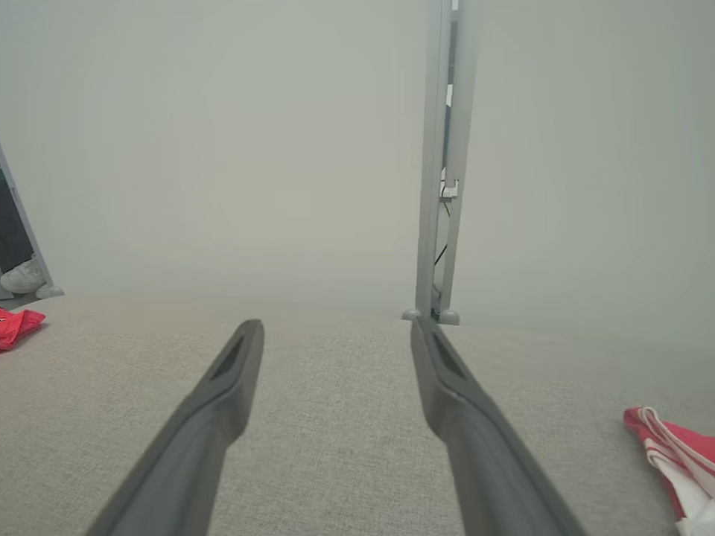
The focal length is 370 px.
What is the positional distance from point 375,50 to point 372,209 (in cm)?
26.3

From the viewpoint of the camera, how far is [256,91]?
0.69 m

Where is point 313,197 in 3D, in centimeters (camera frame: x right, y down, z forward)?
(-9.1, -14.1, 74.4)

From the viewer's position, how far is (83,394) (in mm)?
331

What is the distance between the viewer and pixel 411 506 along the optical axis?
23.1 cm

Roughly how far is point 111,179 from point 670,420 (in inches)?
40.18

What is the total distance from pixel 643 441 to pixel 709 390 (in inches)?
6.26

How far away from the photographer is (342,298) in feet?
2.67

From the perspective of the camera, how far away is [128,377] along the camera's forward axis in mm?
357

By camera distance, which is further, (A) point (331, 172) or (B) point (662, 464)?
(A) point (331, 172)

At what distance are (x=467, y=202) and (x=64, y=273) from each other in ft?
3.39

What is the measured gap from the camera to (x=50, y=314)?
1.694ft

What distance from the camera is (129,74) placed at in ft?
2.35

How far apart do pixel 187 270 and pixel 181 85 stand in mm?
396

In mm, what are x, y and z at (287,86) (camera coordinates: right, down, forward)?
(-129, -327, 681)

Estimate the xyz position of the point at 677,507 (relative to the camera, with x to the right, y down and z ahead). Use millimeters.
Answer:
(209, 155, 230)

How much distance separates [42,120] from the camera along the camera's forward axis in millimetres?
781

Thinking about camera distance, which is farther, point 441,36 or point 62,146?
point 62,146

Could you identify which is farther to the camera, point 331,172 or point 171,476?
point 331,172

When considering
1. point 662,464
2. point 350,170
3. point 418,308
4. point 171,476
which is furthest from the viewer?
point 418,308

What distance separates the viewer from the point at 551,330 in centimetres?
75.2

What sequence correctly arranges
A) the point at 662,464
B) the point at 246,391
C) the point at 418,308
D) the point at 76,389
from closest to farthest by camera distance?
the point at 246,391 → the point at 662,464 → the point at 76,389 → the point at 418,308

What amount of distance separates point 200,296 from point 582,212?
82.1cm
